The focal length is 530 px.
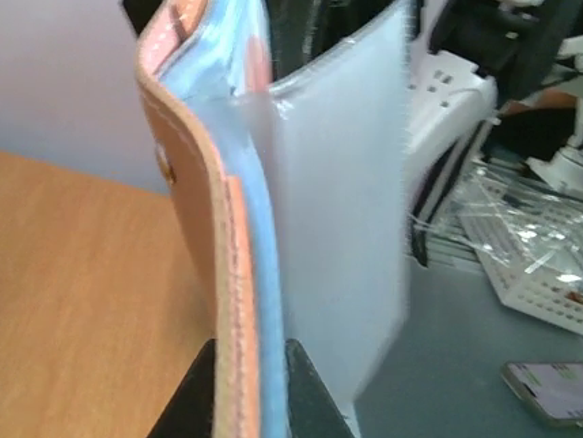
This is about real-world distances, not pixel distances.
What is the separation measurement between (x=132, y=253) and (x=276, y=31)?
497 millimetres

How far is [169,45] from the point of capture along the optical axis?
9.1cm

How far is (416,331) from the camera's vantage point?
2.134 feet

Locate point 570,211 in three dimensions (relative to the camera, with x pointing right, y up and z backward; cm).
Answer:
(47.6, 1.5, -95.1)

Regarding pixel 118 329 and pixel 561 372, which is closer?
pixel 118 329

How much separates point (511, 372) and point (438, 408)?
0.12 metres

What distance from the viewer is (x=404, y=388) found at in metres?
0.56

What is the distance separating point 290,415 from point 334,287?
0.06m

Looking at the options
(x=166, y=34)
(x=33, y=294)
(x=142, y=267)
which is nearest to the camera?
(x=166, y=34)

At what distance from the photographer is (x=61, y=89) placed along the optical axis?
2.174 feet

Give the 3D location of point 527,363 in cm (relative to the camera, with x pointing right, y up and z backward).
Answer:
(27.2, -16.6, -64.9)

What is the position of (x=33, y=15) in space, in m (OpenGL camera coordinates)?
(-0.318, 0.250, -0.614)

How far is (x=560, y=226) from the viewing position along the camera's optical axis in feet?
3.00

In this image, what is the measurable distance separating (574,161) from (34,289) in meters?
1.22

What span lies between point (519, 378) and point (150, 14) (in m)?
0.59

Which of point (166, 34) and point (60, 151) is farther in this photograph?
point (60, 151)

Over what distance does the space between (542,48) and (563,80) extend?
33.1 cm

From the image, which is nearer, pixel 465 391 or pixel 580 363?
pixel 465 391

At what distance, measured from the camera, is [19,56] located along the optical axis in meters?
0.64

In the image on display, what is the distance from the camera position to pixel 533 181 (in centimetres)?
130.0

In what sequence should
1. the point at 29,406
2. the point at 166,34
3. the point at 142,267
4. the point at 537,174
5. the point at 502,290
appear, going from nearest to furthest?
the point at 166,34, the point at 29,406, the point at 142,267, the point at 502,290, the point at 537,174

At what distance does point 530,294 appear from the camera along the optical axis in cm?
74.2

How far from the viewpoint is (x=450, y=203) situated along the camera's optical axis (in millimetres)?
879
